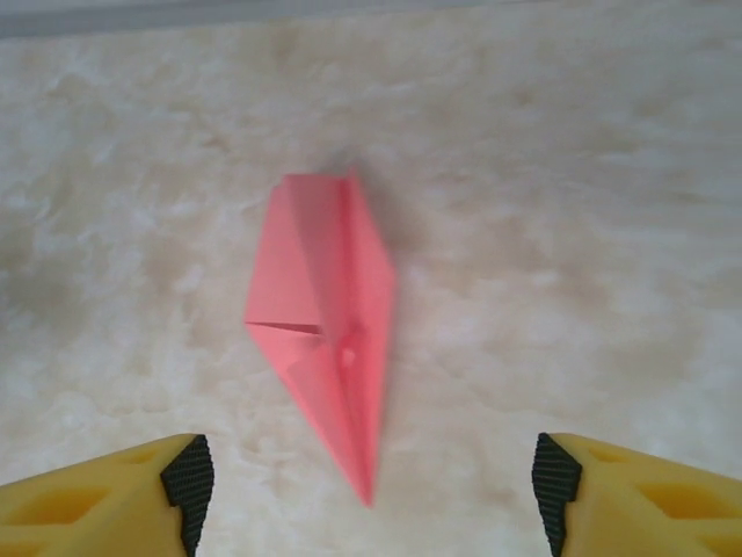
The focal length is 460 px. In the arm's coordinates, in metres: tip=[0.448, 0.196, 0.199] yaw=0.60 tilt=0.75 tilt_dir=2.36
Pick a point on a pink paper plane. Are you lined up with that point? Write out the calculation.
Pink paper plane: at (320, 298)
Spot straight below the gripper: (427, 430)
Gap right in the picture ≈ -0.058 m
Gap up in the picture ≈ 0.075 m
Picture right, in the arm's axes = (cos(yaw), sin(yaw)) = (cos(0.60), sin(0.60)) = (0.825, 0.565)
Picture up, in the arm's axes = (-sin(yaw), cos(yaw)) = (-0.565, 0.825)
Move = gap right × picture right + gap up × picture up = -0.058 × (0.825, 0.565) + 0.075 × (-0.565, 0.825) = (-0.090, 0.029) m
Goal = tip + move = (0.448, 0.196) + (-0.090, 0.029) = (0.358, 0.225) m
Distance to move = √((-0.090)² + 0.029²) = 0.095 m
Lined up (within 0.02 m)? 0.095 ≥ 0.02, so no
